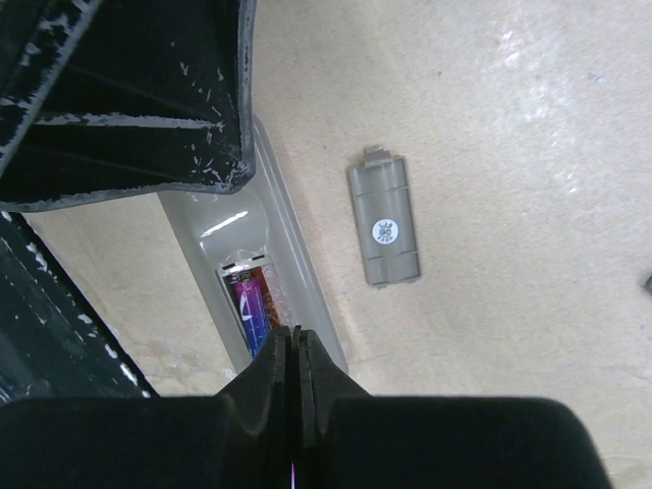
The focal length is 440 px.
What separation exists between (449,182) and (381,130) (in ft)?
0.120

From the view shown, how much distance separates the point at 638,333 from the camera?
0.215 meters

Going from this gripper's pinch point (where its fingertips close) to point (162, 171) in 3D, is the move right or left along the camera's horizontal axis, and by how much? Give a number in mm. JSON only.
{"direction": "left", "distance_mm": 31}

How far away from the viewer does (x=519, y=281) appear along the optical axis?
20.5 centimetres

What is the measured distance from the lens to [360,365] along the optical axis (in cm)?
21.7

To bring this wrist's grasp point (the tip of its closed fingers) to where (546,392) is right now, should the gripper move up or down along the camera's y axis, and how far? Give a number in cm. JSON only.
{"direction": "down", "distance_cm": 4.6}

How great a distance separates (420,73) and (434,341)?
0.395 feet

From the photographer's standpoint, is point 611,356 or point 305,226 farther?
point 611,356

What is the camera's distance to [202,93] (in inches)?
3.81

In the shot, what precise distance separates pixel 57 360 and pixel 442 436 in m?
0.232

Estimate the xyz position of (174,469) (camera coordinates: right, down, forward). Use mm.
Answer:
(-10, 16, 30)

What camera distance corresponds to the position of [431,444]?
0.032 m

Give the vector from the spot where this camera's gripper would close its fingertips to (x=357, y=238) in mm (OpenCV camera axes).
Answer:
(24, -31, 50)

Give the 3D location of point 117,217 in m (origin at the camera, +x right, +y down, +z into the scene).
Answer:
(-0.093, -0.012, 0.191)

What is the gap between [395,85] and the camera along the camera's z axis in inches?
6.98

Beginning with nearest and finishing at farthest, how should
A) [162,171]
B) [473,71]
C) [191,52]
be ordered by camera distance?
[191,52], [162,171], [473,71]

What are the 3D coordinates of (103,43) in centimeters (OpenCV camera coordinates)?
(-3.9, -3.5, 7.5)

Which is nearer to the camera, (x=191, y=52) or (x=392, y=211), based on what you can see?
(x=191, y=52)

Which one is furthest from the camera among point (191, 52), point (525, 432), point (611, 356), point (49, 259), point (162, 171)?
point (611, 356)

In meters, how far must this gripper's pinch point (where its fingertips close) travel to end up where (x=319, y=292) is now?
0.057

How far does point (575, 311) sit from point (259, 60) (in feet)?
0.588

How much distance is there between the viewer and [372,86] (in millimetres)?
177

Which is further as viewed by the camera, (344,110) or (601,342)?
(601,342)

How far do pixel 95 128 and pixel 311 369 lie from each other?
0.228 feet

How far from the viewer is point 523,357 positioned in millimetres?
218

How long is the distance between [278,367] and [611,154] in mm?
169

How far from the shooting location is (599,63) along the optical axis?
0.177m
